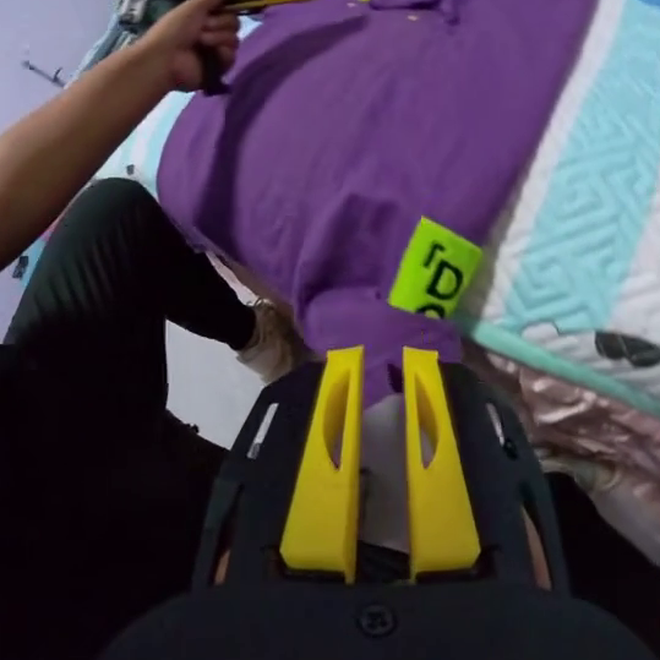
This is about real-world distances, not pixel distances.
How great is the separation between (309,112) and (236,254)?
0.188 meters

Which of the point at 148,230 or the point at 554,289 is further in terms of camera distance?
the point at 148,230

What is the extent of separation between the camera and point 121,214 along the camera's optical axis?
0.472 meters

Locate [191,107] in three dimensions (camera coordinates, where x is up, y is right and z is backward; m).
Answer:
(0.335, -0.219, -0.452)

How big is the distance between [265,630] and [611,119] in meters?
0.325

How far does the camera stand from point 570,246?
0.191 meters

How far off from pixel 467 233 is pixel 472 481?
7.35 inches

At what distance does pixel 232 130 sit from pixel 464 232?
327 millimetres

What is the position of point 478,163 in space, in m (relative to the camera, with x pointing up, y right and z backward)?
(0.119, 0.099, -0.212)

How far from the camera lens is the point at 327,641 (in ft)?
0.128

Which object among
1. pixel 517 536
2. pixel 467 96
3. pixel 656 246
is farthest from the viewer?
pixel 467 96

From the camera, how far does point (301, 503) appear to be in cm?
6.8

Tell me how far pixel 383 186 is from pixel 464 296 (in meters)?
0.105

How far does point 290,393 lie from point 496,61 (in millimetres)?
305

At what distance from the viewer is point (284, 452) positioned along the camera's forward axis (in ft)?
0.266

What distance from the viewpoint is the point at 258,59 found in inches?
14.61

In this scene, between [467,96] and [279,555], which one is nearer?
[279,555]

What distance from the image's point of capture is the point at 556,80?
0.194 metres

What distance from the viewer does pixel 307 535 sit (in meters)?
0.061

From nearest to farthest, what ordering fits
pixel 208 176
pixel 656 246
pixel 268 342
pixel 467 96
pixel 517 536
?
1. pixel 517 536
2. pixel 656 246
3. pixel 467 96
4. pixel 208 176
5. pixel 268 342

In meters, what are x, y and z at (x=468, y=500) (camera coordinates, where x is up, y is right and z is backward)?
(-0.036, 0.029, -0.064)

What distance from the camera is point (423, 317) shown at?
22.7cm
